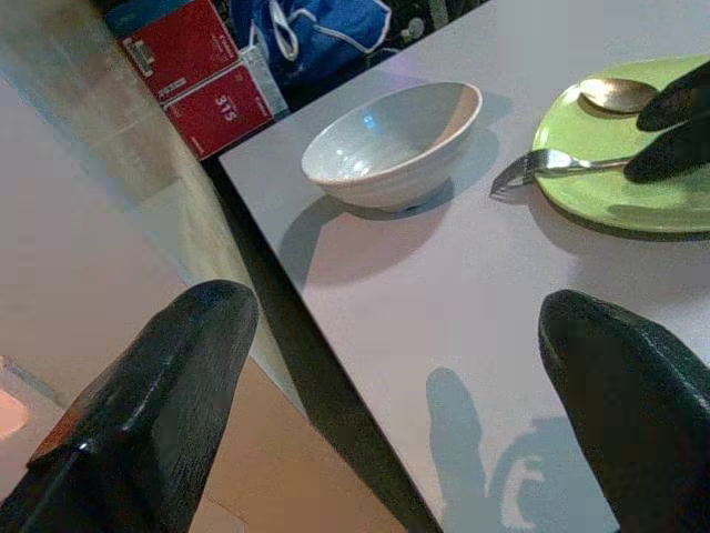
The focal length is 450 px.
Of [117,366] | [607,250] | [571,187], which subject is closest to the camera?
[117,366]

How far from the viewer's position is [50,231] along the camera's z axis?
20.0 cm

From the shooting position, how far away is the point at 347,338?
0.307 m

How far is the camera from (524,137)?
40.3 centimetres

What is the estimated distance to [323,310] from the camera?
0.339 metres

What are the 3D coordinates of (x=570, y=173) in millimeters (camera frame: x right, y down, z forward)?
(151, -67, 323)

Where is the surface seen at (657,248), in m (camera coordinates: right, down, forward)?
(0.173, -0.011, 0.261)

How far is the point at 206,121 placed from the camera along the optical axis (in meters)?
0.732

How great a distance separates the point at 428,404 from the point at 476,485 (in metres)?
0.050

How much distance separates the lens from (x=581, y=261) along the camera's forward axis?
275 mm

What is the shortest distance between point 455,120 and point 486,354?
0.731 ft

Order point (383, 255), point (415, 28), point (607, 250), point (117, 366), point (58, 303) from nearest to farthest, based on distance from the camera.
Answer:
point (117, 366)
point (58, 303)
point (607, 250)
point (383, 255)
point (415, 28)

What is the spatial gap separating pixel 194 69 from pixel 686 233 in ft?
2.248

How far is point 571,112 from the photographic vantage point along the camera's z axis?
0.381 m

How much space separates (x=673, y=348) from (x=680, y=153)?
0.787 feet

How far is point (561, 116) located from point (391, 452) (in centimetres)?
30.9

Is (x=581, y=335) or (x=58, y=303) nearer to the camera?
(x=581, y=335)

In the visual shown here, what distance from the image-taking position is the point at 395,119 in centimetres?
43.1

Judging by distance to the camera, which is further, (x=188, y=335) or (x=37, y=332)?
(x=37, y=332)

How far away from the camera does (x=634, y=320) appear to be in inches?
3.09

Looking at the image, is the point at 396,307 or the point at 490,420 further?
the point at 396,307

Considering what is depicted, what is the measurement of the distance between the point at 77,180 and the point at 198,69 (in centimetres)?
58.4

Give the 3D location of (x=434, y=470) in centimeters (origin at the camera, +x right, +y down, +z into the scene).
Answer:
(3.6, 9.9, 21.8)
